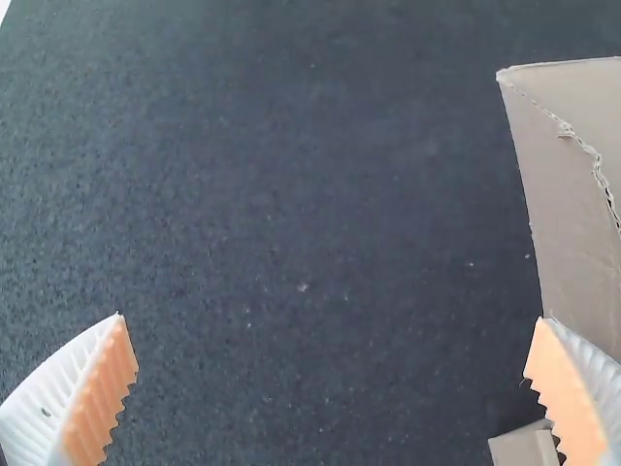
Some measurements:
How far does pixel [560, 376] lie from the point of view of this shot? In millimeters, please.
107 millimeters.
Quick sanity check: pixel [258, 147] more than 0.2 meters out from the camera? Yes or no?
Yes.
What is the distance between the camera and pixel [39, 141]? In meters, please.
0.351 meters.
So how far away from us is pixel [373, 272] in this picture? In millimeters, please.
297 millimeters.
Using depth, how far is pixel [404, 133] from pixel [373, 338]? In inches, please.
5.3 inches.
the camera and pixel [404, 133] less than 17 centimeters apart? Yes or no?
No.
